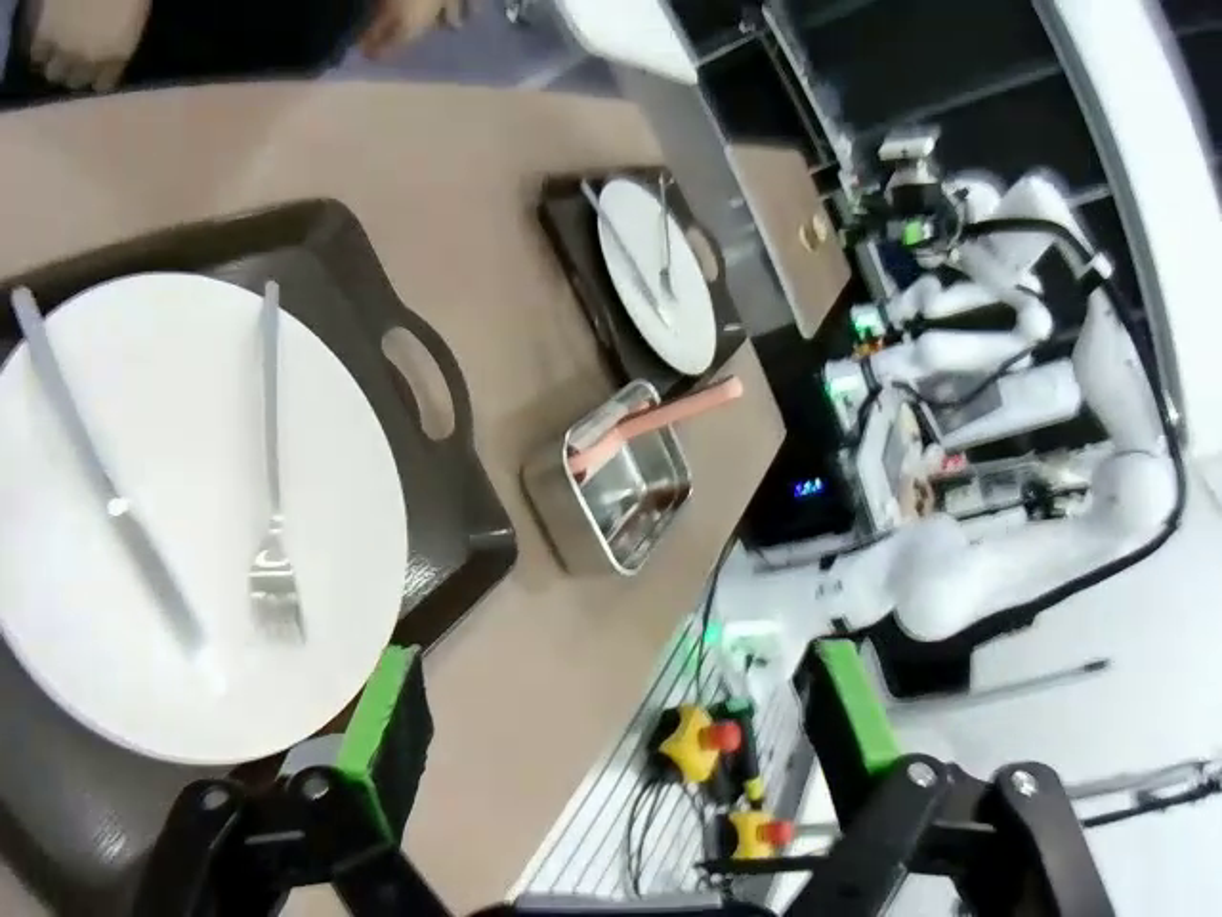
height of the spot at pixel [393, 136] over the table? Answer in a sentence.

Its height is 0 millimeters.

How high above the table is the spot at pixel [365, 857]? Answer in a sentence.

Its height is 272 millimeters.

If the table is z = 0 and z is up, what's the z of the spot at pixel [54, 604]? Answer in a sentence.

Its height is 16 millimeters.

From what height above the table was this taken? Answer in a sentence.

The camera is at 356 millimeters.

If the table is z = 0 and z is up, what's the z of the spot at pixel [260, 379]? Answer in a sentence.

Its height is 18 millimeters.

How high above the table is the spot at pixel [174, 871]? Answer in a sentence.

Its height is 256 millimeters.

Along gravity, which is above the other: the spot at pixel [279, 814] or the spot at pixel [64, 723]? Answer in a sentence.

It's the spot at pixel [279, 814].

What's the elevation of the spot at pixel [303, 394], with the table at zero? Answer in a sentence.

It's 21 millimeters up.

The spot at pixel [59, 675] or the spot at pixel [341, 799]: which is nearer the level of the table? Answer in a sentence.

It's the spot at pixel [59, 675].

